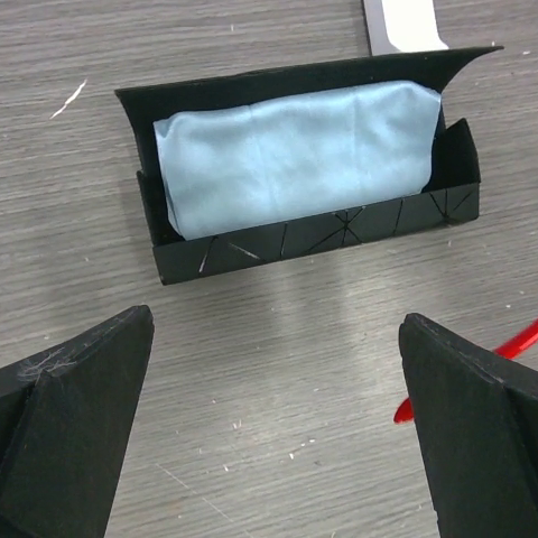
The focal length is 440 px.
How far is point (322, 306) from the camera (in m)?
0.234
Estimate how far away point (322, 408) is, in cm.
23.3
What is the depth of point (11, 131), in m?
0.212
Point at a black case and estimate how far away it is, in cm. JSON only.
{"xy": [446, 201], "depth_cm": 21.2}
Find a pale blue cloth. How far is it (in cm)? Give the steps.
Pixel: (289, 157)
Edge pixels: (164, 179), (433, 133)
Size in the image = √((433 - 164)² + (179 - 133)²) = 273 px
Real size ≈ 13.7 cm
Distance = focal length · real size / size in the image = 440 · 13.7 / 273 = 22.1 cm
